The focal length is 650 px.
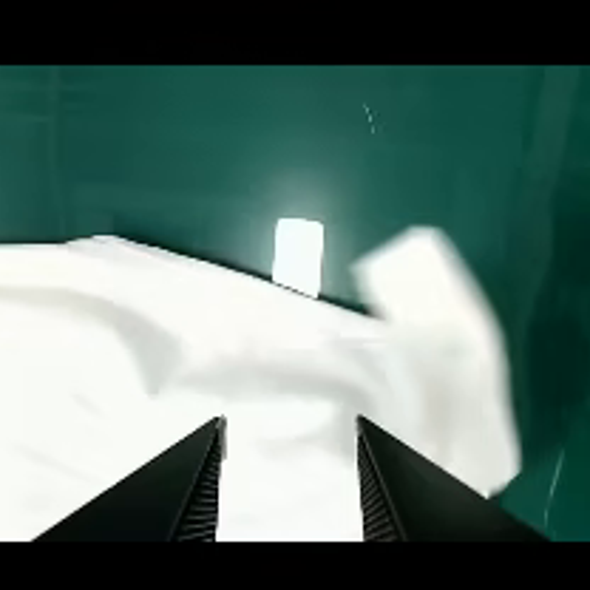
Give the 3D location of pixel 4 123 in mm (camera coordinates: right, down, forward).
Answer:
(-141, -83, 314)

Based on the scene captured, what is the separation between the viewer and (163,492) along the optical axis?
4.64 inches

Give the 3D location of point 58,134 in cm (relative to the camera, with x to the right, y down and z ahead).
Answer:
(-11.2, -7.6, 30.6)

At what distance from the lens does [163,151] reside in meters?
0.291

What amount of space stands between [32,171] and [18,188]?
12 mm

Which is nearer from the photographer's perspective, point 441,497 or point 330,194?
point 441,497

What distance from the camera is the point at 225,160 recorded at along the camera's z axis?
28.3 centimetres

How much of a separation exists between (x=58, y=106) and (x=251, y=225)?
4.38 inches

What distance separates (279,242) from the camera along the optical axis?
0.918 feet

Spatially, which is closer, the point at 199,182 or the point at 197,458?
the point at 197,458

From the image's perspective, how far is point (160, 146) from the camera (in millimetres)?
291

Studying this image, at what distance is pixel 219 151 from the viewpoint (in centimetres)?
28.3

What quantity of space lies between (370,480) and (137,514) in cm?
6.2

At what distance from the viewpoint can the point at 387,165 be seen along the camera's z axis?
26.4cm

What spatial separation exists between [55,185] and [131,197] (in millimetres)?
42

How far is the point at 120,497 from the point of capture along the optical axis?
0.374 ft

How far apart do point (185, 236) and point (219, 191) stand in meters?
0.026

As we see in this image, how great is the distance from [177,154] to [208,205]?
27 mm

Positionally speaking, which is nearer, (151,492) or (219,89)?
(151,492)

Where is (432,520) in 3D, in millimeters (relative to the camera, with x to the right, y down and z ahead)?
(25, 41, 117)

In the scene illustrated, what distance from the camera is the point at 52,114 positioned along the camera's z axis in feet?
1.006
